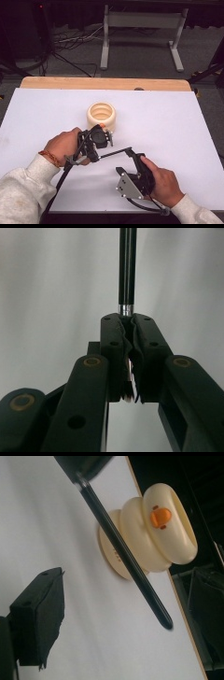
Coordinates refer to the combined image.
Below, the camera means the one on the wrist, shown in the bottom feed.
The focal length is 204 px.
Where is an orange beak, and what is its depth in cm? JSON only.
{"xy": [160, 516], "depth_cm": 20.7}
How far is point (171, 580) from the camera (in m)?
0.486
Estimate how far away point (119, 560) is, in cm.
24.8
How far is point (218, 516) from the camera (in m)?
1.940
